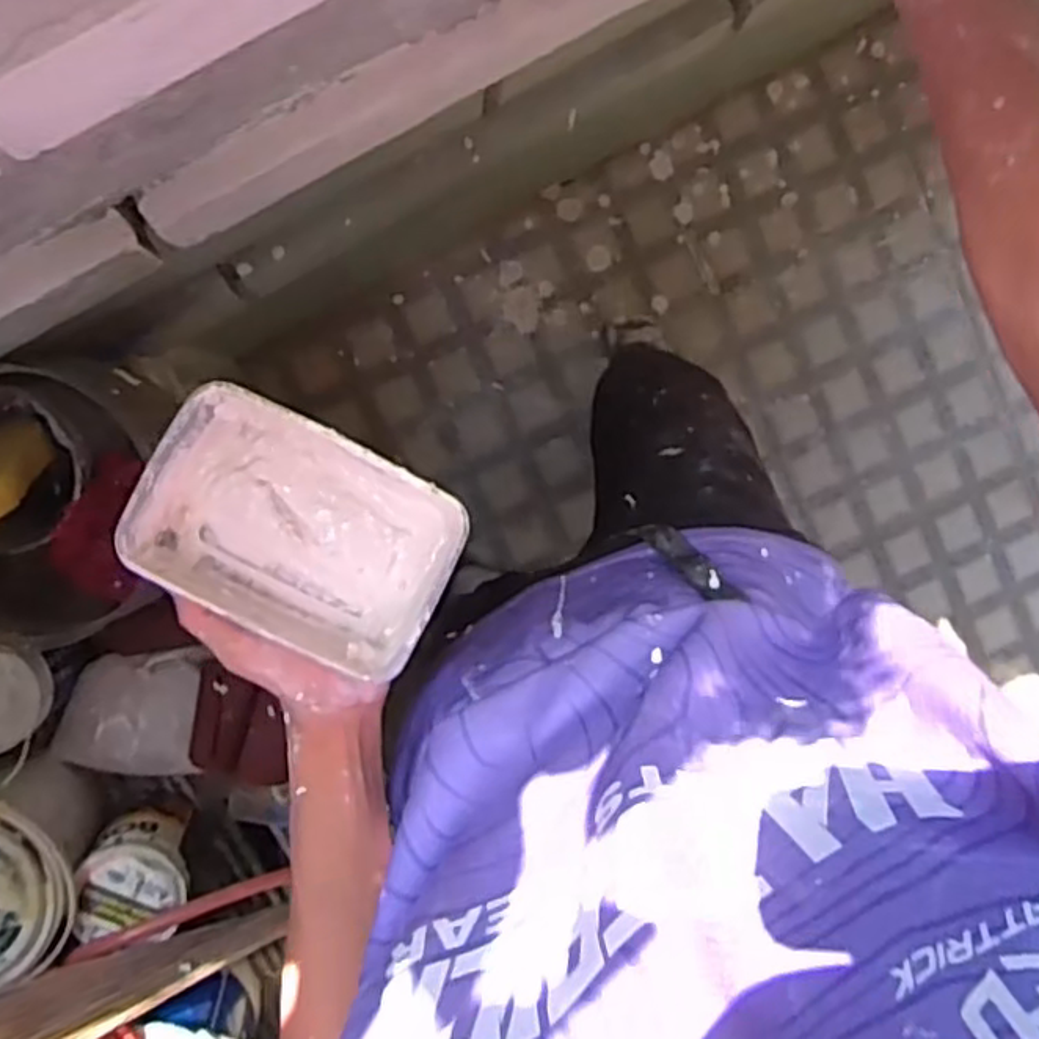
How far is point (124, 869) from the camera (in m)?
0.86
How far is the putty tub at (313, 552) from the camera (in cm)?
51.9
